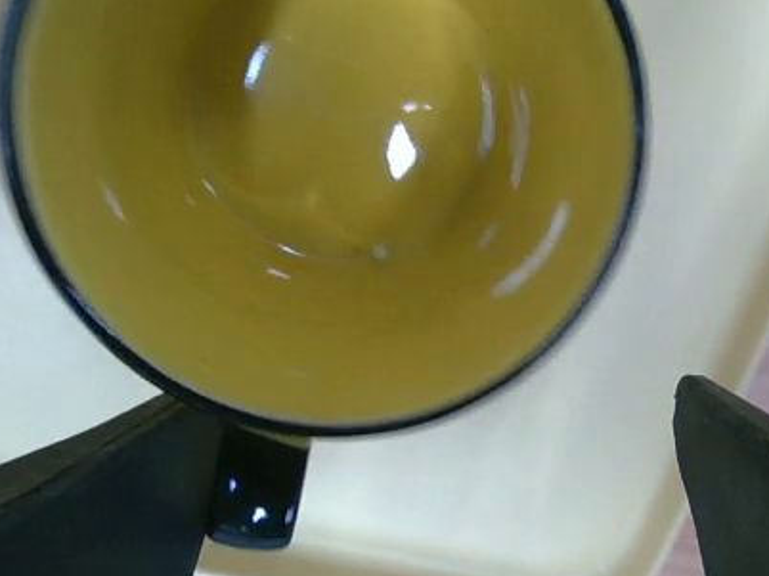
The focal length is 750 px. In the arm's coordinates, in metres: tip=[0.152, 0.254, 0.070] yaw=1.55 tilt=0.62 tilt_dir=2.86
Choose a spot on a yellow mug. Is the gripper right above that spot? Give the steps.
Yellow mug: pixel (322, 104)
Spot straight below the gripper: (422, 317)
Error right in the picture ~ -0.024 m
Error up in the picture ~ 0.056 m
Picture right, in the arm's axes = (cos(yaw), sin(yaw)) = (cos(1.55), sin(1.55)) = (0.021, 1.000)
Picture up, in the arm's axes = (-sin(yaw), cos(yaw)) = (-1.000, 0.021)
Move = error right * picture right + error up * picture up = -0.024 * (0.021, 1.000) + 0.056 * (-1.000, 0.021) = (-0.057, -0.023) m
New position = tip + move = (0.152, 0.254) + (-0.057, -0.023) = (0.095, 0.231) m
Distance to move = sqrt((-0.057)**2 + (-0.023)**2) = 0.061 m
Lined up (within 0.02 m)? 0.061 >= 0.02, so no
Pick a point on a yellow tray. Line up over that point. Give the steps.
Yellow tray: pixel (521, 515)
Spot straight below the gripper: (422, 317)
Error right in the picture ~ 0.028 m
Error up in the picture ~ -0.064 m
Picture right, in the arm's axes = (cos(yaw), sin(yaw)) = (cos(1.55), sin(1.55)) = (0.021, 1.000)
Picture up, in the arm's axes = (-sin(yaw), cos(yaw)) = (-1.000, 0.021)
Move = error right * picture right + error up * picture up = 0.028 * (0.021, 1.000) + (-0.064) * (-1.000, 0.021) = (0.065, 0.027) m
New position = tip + move = (0.152, 0.254) + (0.065, 0.027) = (0.217, 0.281) m
Distance to move = sqrt(0.065**2 + 0.027**2) = 0.070 m
Already lined up (within 0.02 m)? 0.070 >= 0.02, so no
